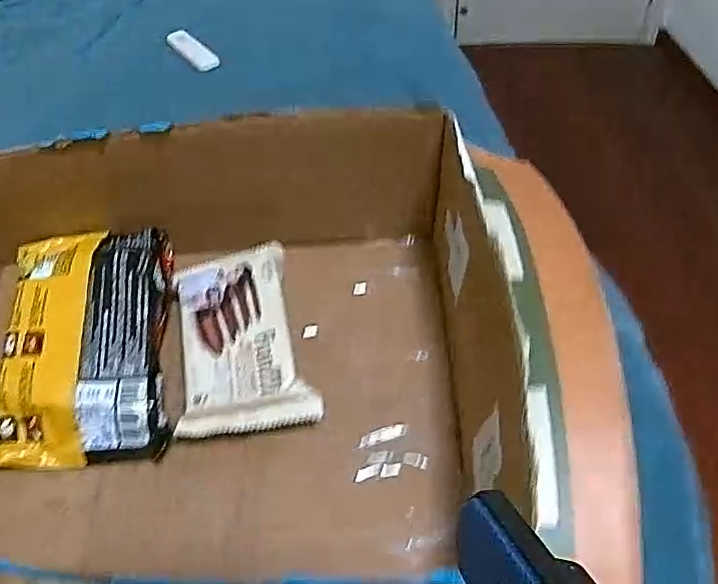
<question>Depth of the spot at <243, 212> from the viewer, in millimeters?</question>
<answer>384 millimeters</answer>
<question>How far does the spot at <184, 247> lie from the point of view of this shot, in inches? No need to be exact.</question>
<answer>16 inches</answer>
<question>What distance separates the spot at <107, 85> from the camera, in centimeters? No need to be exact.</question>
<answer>110 centimeters</answer>
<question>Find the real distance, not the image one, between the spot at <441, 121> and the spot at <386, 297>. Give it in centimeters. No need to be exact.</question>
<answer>11 centimeters</answer>
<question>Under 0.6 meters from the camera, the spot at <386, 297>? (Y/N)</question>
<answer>Y</answer>
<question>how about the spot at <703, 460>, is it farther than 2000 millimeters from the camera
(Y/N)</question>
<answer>N</answer>
